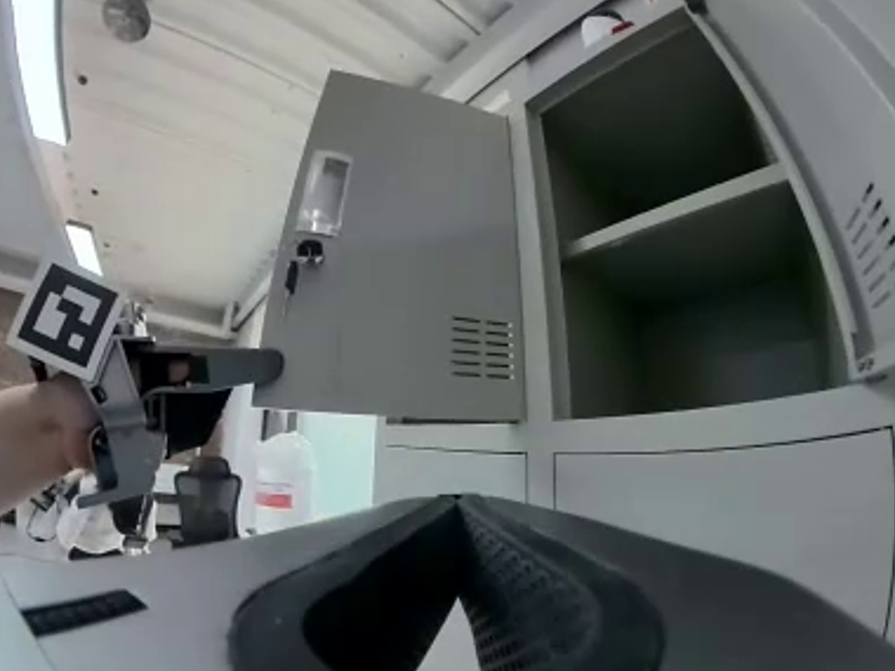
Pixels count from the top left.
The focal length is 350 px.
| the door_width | 24.7cm |
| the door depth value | 33.8cm |
